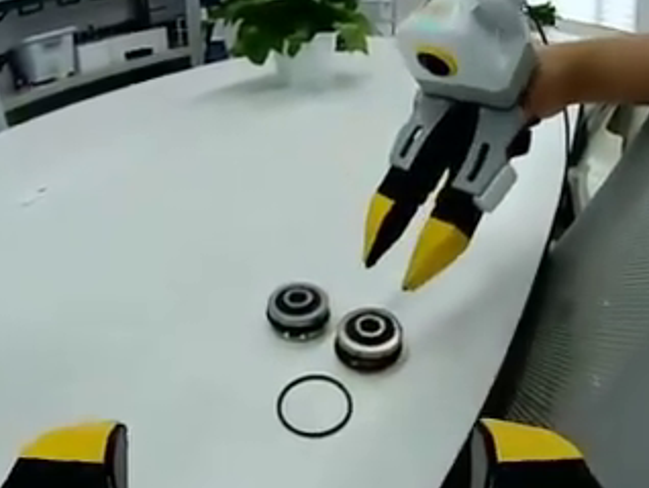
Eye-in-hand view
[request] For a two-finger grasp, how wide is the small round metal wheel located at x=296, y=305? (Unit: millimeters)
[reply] 40mm
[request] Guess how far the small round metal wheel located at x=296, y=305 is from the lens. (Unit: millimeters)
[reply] 281mm
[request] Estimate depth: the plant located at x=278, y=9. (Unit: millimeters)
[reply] 842mm
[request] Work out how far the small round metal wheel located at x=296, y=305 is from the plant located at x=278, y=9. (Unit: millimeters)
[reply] 769mm
